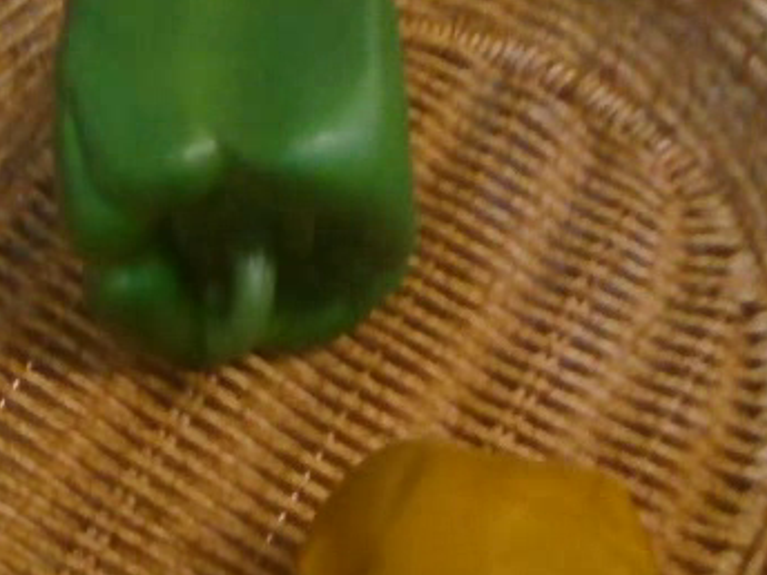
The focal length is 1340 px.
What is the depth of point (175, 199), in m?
0.228
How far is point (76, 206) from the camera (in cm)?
23.2
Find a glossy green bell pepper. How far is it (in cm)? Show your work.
Position in the image: (235, 157)
Endpoints: (56, 154), (409, 154)
Size in the image = 409 - 56 = 353 px
Real size: about 6.1 cm
Depth = focal length * real size / size in the image = 1340 * 6.1 / 353 = 23.2 cm
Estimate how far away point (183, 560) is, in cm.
26.2
